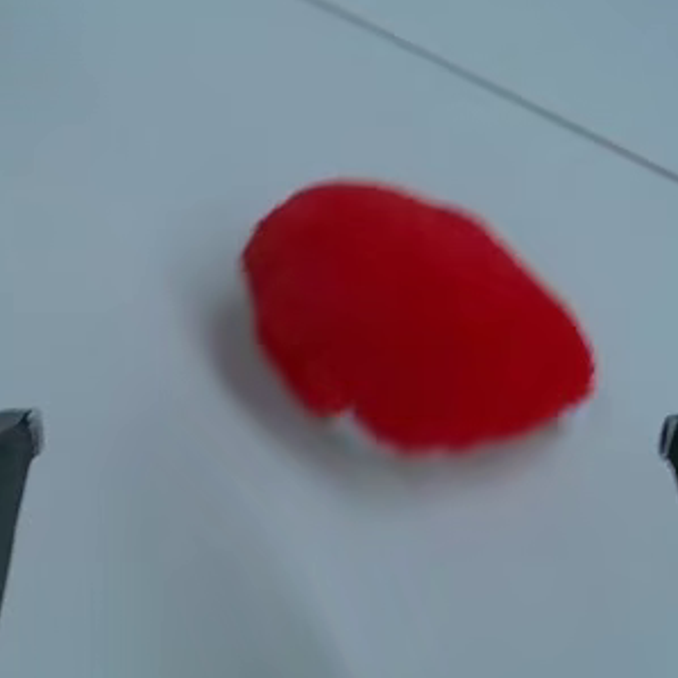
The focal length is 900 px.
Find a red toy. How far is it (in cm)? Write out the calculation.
Location: (418, 314)
Endpoints: (282, 204), (516, 438)
Apparent size = sqrt((516 - 282)^2 + (438 - 204)^2) = 331 px
Physical size: about 6.9 cm
Distance from the camera = focal length * physical size / apparent size = 900 * 6.9 / 331 = 18.8 cm
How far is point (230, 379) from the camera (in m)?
0.195
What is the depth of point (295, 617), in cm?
16.1
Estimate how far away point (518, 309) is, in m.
0.185
